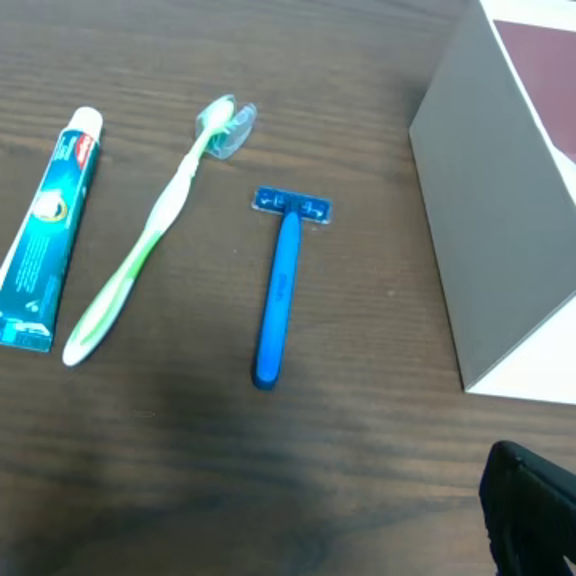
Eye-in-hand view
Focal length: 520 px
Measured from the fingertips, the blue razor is 204 mm away.
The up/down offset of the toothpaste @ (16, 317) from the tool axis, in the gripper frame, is 35 mm down.
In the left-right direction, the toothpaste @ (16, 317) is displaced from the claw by 87 mm to the left.
